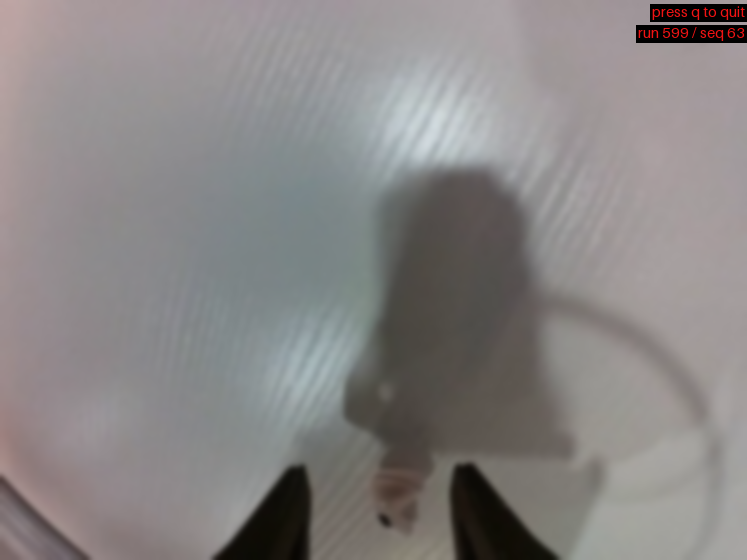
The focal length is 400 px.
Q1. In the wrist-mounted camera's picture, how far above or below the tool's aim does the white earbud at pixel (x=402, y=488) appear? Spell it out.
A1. one centimetre down

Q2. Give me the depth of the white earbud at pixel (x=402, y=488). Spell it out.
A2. ten centimetres

